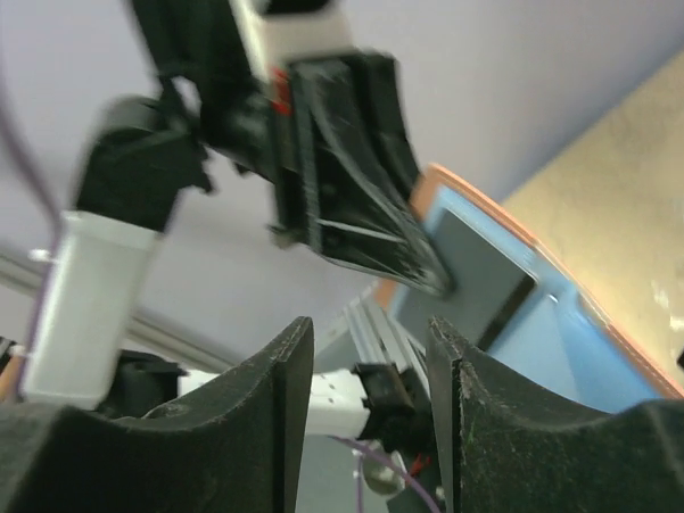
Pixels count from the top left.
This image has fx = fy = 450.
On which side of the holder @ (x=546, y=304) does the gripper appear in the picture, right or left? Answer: left
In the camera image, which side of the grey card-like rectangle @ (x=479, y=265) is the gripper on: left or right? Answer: left
